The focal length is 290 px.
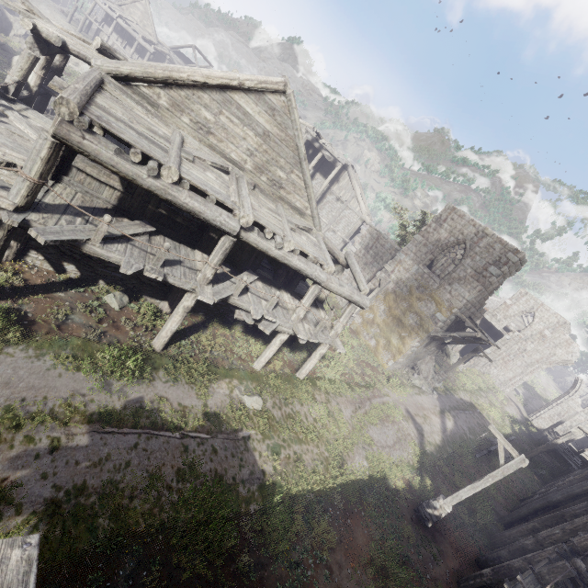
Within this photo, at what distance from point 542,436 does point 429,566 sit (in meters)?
27.2

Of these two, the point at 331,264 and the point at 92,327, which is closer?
the point at 92,327

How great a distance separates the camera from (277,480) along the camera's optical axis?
9094 mm

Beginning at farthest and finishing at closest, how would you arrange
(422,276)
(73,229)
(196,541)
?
1. (422,276)
2. (73,229)
3. (196,541)

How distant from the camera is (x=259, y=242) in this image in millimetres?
9352

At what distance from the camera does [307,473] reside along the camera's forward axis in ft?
32.7

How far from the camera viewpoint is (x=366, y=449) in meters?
13.0

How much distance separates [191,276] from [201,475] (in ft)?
18.2

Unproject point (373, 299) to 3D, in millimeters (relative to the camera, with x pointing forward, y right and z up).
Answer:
(23062, 6234, -396)

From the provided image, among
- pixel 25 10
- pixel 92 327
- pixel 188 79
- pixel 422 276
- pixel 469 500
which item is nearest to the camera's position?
pixel 188 79

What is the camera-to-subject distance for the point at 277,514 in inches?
313

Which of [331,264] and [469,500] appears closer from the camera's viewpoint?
[331,264]

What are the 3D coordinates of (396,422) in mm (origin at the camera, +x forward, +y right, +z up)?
(16625, 5793, -7247)

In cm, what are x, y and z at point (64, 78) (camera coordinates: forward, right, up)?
(2481, -1935, 1818)

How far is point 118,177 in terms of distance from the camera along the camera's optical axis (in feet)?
28.7

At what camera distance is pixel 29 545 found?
1.88 meters

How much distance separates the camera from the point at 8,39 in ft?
115

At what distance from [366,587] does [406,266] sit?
1818 cm

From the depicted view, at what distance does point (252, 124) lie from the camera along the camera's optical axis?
9.49 m

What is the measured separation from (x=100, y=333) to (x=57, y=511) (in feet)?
16.0

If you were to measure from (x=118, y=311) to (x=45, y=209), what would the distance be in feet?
13.1

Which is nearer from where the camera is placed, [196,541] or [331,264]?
[196,541]

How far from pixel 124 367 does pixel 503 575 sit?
46.1 ft
